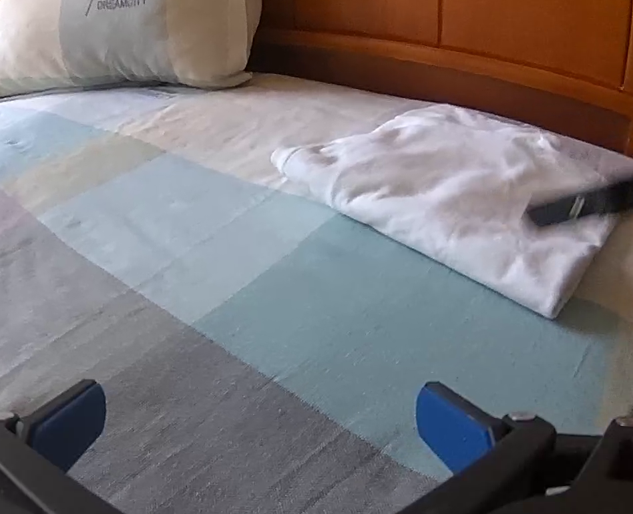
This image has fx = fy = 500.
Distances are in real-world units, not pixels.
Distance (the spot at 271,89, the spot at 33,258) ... 18 inches
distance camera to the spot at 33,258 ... 15 inches
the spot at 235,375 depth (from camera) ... 11 inches
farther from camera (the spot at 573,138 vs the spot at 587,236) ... the spot at 573,138
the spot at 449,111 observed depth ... 20 inches
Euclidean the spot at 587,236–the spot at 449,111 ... 9 inches
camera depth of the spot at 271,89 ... 28 inches
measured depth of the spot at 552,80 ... 21 inches
